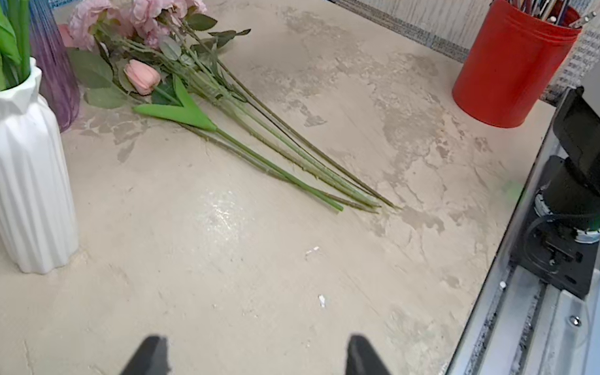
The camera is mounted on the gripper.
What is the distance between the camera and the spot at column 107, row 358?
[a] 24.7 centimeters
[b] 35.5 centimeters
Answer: [b]
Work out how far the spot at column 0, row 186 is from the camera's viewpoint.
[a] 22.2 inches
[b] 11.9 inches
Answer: [b]
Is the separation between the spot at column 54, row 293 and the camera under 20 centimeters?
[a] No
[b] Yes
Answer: [a]
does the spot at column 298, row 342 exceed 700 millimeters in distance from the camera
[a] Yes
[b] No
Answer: [b]
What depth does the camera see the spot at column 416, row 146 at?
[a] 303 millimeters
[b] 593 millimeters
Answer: [b]
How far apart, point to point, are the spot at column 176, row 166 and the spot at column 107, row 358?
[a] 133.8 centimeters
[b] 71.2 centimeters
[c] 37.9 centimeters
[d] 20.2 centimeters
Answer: [d]
